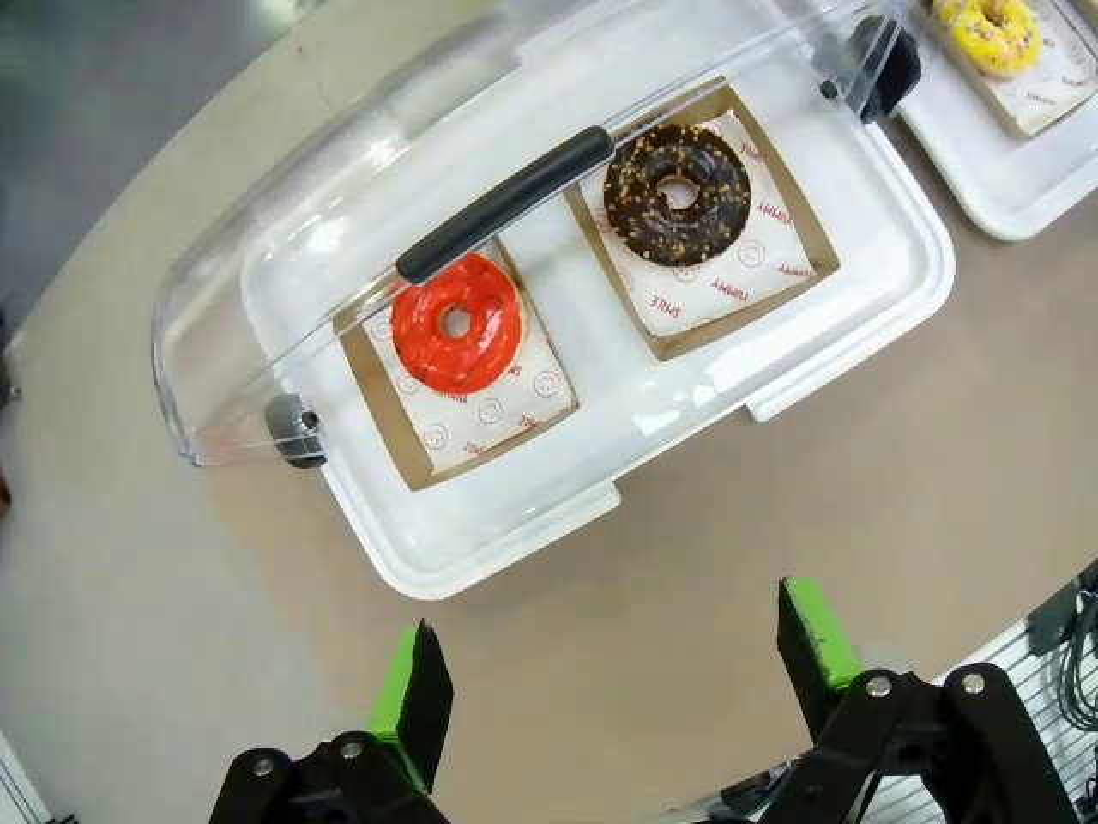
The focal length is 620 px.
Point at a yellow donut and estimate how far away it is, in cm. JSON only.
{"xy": [997, 33], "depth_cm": 30.2}
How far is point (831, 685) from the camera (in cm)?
9.6
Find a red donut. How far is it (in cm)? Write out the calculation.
Position in the image: (455, 364)
Endpoints: (402, 363), (520, 296)
Size in the image = sqrt((520 - 402)^2 + (363 - 296)^2) = 136 px
Actual size: about 9.1 cm
Depth = focal length * actual size / size in the image = 620 * 9.1 / 136 = 41.5 cm
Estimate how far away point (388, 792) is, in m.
0.079
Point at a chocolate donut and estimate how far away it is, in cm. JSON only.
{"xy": [669, 236], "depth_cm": 36.5}
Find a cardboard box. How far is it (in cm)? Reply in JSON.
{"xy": [714, 98], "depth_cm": 35.9}
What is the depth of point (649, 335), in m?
0.392
